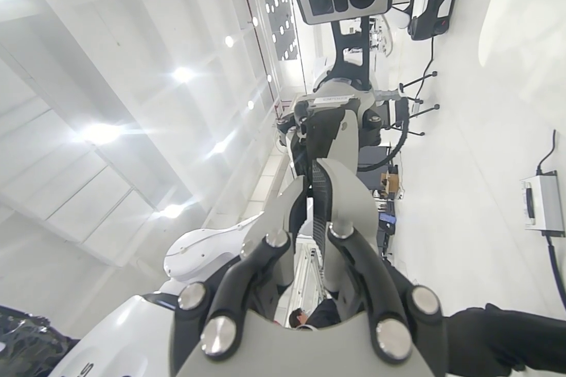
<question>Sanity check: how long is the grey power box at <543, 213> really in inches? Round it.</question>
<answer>10 inches</answer>
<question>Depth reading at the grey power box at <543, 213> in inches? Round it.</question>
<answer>38 inches</answer>
